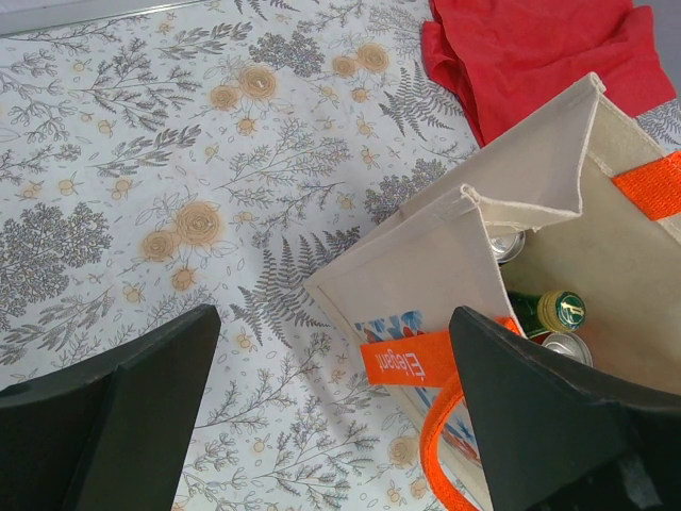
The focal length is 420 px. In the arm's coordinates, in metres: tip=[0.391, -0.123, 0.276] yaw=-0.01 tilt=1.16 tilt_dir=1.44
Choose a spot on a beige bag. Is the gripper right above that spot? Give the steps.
Beige bag: pixel (540, 180)
Where the gripper would land: (261, 350)
Offset right in the image ≈ 0.127 m
Offset up in the image ≈ 0.083 m
Image right, in the arm's axes = (cos(yaw), sin(yaw)) = (cos(-0.01), sin(-0.01)) = (1.000, -0.010)
Image up, in the arm's axes = (-sin(yaw), cos(yaw)) = (0.010, 1.000)
Move = offset right × image right + offset up × image up = 0.127 × (1.000, -0.010) + 0.083 × (0.010, 1.000) = (0.128, 0.082) m
Target = tip + move = (0.391, -0.123) + (0.128, 0.082) = (0.519, -0.041) m
Distance to move = √(0.128² + 0.082²) = 0.152 m
Lined up (within 0.02 m)? 0.152 ≥ 0.02, so no
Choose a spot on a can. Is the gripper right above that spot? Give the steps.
Can: pixel (568, 345)
Where the gripper would land: (261, 350)
Offset right in the image ≈ 0.246 m
Offset up in the image ≈ 0.001 m
Image right, in the arm's axes = (cos(yaw), sin(yaw)) = (cos(-0.01), sin(-0.01)) = (1.000, -0.010)
Image up, in the arm's axes = (-sin(yaw), cos(yaw)) = (0.010, 1.000)
Move = offset right × image right + offset up × image up = 0.246 × (1.000, -0.010) + 0.001 × (0.010, 1.000) = (0.246, -0.001) m
Target = tip + move = (0.391, -0.123) + (0.246, -0.001) = (0.637, -0.124) m
Distance to move = √(0.246² + (-0.001)²) = 0.246 m
Lined up (within 0.02 m)? 0.246 ≥ 0.02, so no
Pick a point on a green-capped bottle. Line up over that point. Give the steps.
Green-capped bottle: pixel (557, 311)
Where the gripper would land: (261, 350)
Offset right in the image ≈ 0.169 m
Offset up in the image ≈ 0.018 m
Image right, in the arm's axes = (cos(yaw), sin(yaw)) = (cos(-0.01), sin(-0.01)) = (1.000, -0.010)
Image up, in the arm's axes = (-sin(yaw), cos(yaw)) = (0.010, 1.000)
Move = offset right × image right + offset up × image up = 0.169 × (1.000, -0.010) + 0.018 × (0.010, 1.000) = (0.169, 0.016) m
Target = tip + move = (0.391, -0.123) + (0.169, 0.016) = (0.560, -0.107) m
Distance to move = √(0.169² + 0.016²) = 0.170 m
Lined up to begin with (within 0.02 m)? 0.170 ≥ 0.02, so no
